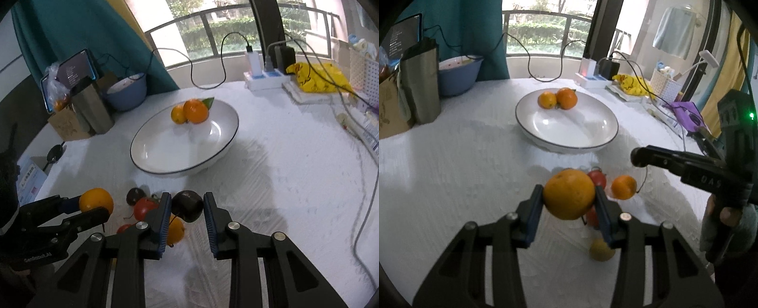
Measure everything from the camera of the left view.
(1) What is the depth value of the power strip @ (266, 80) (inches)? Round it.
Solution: 11 in from the camera.
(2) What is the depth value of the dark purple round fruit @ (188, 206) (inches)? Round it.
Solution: 4 in from the camera.
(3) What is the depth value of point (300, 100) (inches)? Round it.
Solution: 8 in from the camera.
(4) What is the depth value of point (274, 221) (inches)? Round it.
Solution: 5 in from the camera.
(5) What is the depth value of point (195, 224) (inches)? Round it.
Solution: 6 in from the camera.
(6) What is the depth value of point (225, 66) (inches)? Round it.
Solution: 62 in from the camera.
